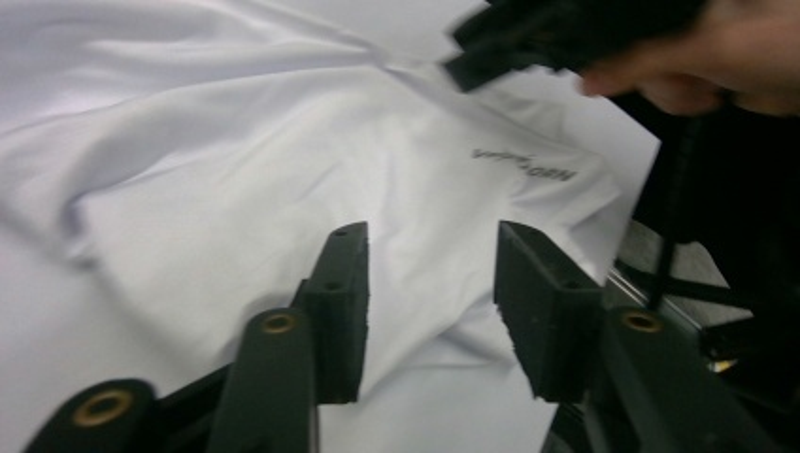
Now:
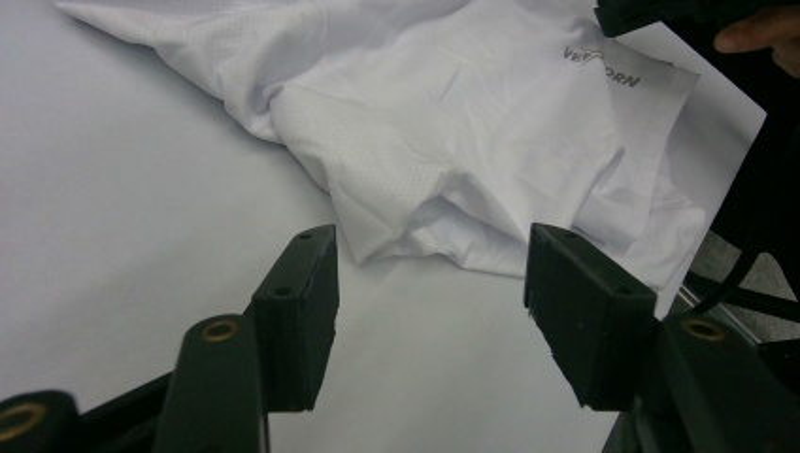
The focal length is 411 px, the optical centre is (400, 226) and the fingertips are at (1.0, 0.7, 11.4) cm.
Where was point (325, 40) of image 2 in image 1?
[167, 140]
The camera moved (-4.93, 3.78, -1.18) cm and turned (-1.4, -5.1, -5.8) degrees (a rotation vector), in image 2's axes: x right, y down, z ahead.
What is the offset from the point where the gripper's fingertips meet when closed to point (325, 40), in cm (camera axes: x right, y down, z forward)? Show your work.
Match in image 1: (167, 140)
Lens distortion: small
Corrected for the turn = (167, 140) rotated by (1.4, 5.1, 5.8) degrees = (222, 113)
Disparity in x = 222 − 325 = -103 px
Pixels from centre = 222 − 400 = -178 px
Depth = (focal length × move right − pixels from centre × move ahead) / disparity = (411 × (-4.93) − (-178) × (-1.18)) / (-103) = (-2026.23 − 210.04) / (-103) = -2236.27 / (-103) = 21.7 cm
Right of the camera = (x − centre x) × depth / focal length = (325 − 400) × 21.7 / 411 = -4.0 cm
Down from the camera = (y − centre y) × depth / focal length = (40 − 226) × 21.7 / 411 = -9.8 cm
Offset = (right, down, depth) − fingertips = (-4.0, -9.8, 21.7) − (1.0, 0.7, 11.4) = (-5.0, -10.5, 10.3) cm
Between the fingers? no
